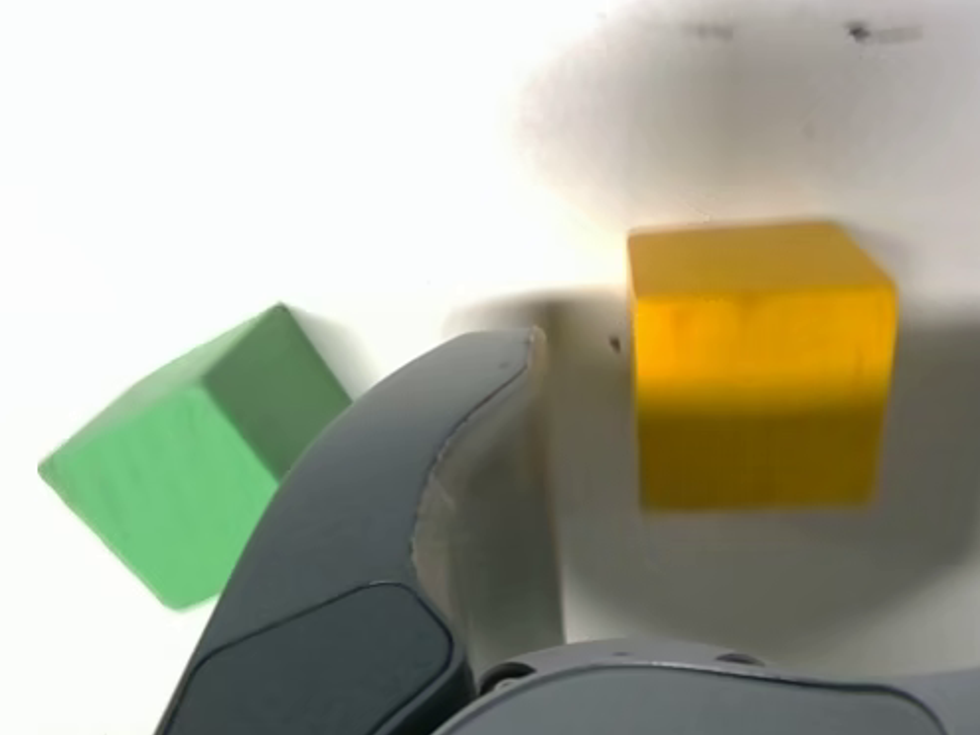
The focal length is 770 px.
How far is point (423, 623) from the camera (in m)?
0.071
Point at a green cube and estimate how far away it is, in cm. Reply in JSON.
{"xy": [198, 451], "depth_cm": 13.4}
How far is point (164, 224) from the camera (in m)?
0.157
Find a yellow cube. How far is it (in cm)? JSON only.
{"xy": [761, 362], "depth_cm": 12.0}
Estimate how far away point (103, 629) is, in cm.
21.3
